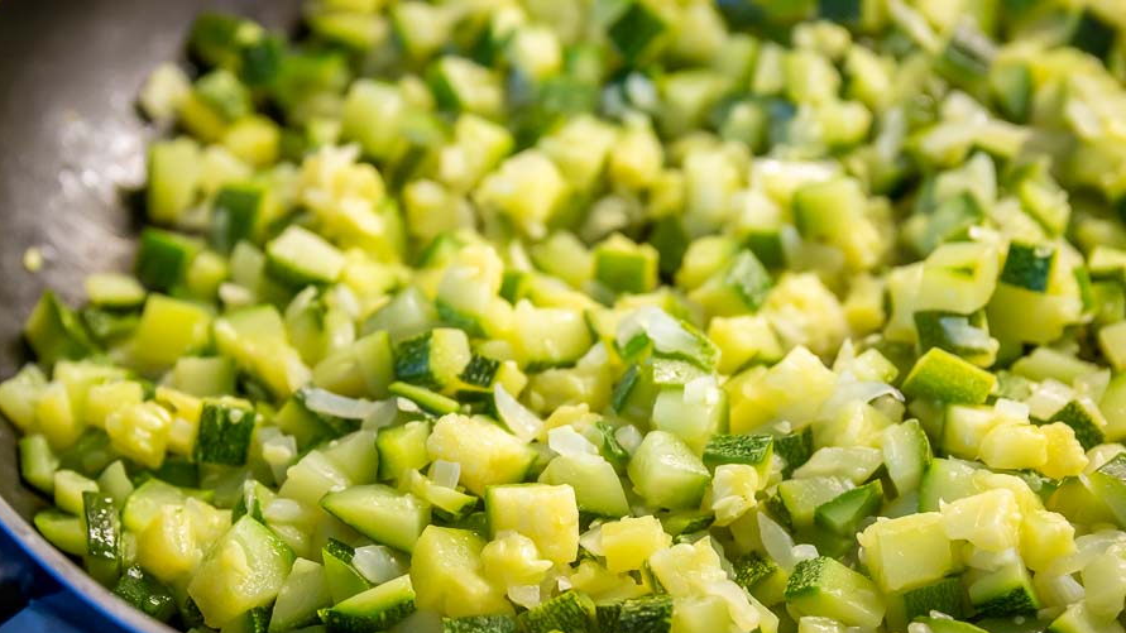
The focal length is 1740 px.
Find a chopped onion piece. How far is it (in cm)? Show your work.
Location: (338, 403)
Edges: (303, 397), (374, 412)
Span in pixels = √((374 − 303)² + (412 − 397)²) = 73 px
Real span ≈ 1.2 cm
Depth = focal length × real span ÷ span in pixels = 1740 × 1.2 ÷ 73 = 28.6 cm
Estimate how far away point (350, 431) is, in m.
0.288
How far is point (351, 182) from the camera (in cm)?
32.6
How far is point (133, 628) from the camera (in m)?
0.225
